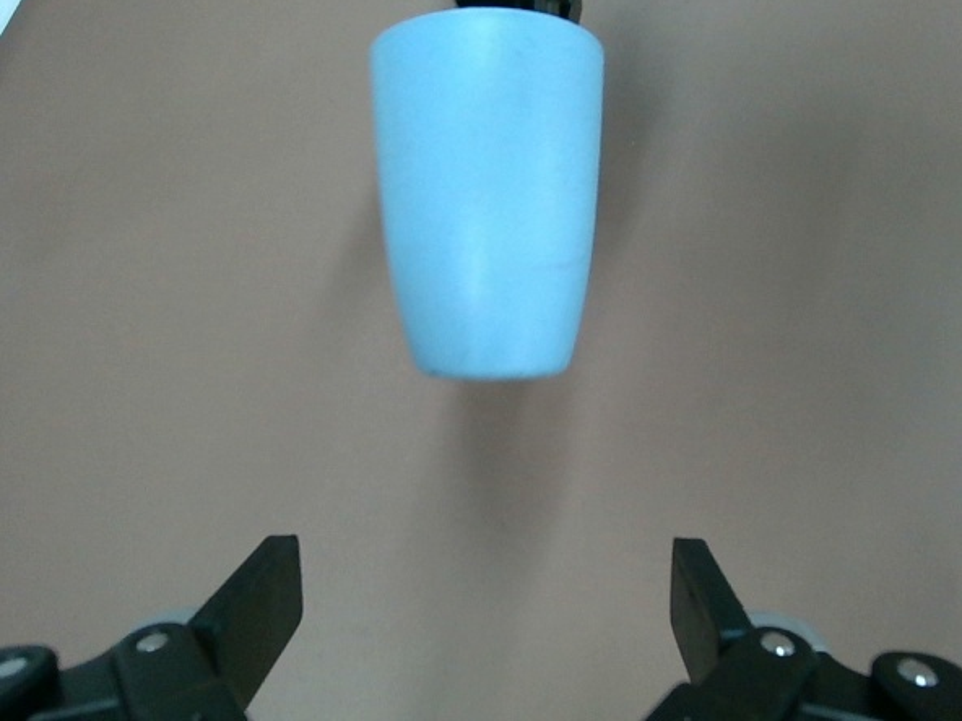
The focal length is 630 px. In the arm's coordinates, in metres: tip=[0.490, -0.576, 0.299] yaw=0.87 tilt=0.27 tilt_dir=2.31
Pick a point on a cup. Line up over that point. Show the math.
Cup: pixel (485, 91)
Where the gripper would land: (499, 498)
Offset right in the image ≈ 0.001 m
Offset up in the image ≈ 0.145 m
Image right, in the arm's axes = (cos(yaw), sin(yaw)) = (cos(0.87), sin(0.87)) = (0.645, 0.764)
Image up, in the arm's axes = (-sin(yaw), cos(yaw)) = (-0.764, 0.645)
Move = offset right × image right + offset up × image up = 0.001 × (0.645, 0.764) + 0.145 × (-0.764, 0.645) = (-0.110, 0.094) m
Target = tip + move = (0.490, -0.576) + (-0.110, 0.094) = (0.380, -0.482) m
Distance to move = √((-0.110)² + 0.094²) = 0.145 m
Already lined up (within 0.02 m)? 0.145 ≥ 0.02, so no
